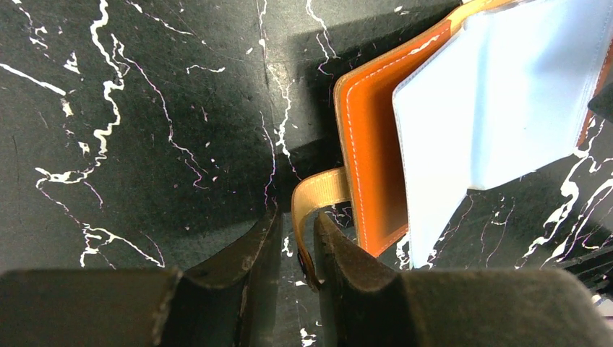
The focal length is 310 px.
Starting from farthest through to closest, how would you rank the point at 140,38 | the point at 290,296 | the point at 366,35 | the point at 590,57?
1. the point at 290,296
2. the point at 590,57
3. the point at 366,35
4. the point at 140,38

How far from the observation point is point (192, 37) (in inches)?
4.08

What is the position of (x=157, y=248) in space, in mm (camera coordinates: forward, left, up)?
(146, 67, -34)

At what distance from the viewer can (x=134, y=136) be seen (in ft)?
0.378

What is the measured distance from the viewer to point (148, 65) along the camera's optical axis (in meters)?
0.104

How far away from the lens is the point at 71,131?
108 millimetres

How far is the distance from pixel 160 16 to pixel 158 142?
0.044 metres

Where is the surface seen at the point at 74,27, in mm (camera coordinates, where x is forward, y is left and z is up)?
(93, 68, 45)

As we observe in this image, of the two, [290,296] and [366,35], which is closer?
[366,35]

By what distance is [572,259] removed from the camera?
303mm

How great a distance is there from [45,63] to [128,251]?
8.3cm

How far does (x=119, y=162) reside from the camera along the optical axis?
11.9 cm

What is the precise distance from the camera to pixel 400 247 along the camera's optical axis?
0.671 feet

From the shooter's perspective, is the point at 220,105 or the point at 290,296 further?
the point at 290,296

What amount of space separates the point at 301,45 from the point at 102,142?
8.1cm

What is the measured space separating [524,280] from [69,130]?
5.16 inches

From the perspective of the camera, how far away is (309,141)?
0.456ft

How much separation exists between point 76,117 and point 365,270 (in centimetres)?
10.6

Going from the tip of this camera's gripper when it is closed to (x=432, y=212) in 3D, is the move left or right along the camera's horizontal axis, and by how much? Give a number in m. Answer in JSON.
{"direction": "right", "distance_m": 0.063}

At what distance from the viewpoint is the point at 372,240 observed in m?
0.141

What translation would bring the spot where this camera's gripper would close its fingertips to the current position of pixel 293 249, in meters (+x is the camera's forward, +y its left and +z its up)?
(0.025, 0.002, -0.023)

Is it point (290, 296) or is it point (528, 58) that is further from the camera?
point (290, 296)

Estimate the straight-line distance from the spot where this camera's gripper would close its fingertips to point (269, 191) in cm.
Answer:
1.7

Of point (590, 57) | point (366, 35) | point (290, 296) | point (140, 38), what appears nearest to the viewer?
point (140, 38)

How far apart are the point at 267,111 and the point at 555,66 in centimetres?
13.2

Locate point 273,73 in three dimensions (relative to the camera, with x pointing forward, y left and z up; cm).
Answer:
(11.8, 1.0, 3.9)

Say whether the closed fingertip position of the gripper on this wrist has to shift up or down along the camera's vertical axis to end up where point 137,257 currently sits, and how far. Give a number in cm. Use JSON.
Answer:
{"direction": "down", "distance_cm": 2.0}
